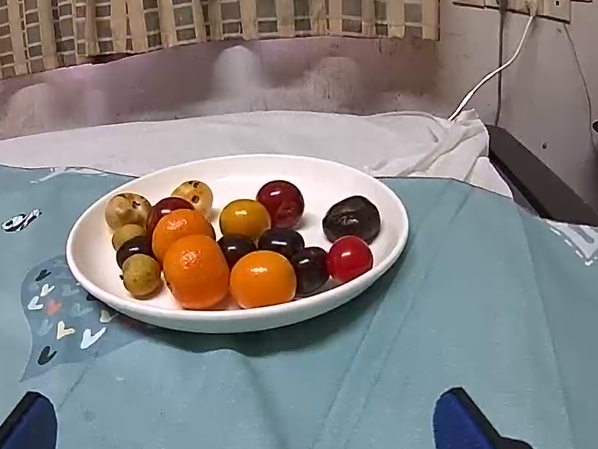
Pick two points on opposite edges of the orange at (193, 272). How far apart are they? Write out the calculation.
Physical size ≈ 3.7 cm
Endpoints: (168, 283), (225, 260)
Apparent size = √((225 − 168)² + (283 − 260)²) = 61 px
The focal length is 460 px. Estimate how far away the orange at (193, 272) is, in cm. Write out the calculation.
Distance from the camera = focal length × physical size / apparent size = 460 × 3.7 / 61 = 27.9 cm
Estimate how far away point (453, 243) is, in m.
0.305
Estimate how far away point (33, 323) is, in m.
0.295
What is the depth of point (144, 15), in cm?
87.1
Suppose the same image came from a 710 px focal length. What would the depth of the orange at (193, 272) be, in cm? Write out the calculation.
Distance from the camera = focal length × physical size / apparent size = 710 × 3.7 / 61 = 43.1 cm
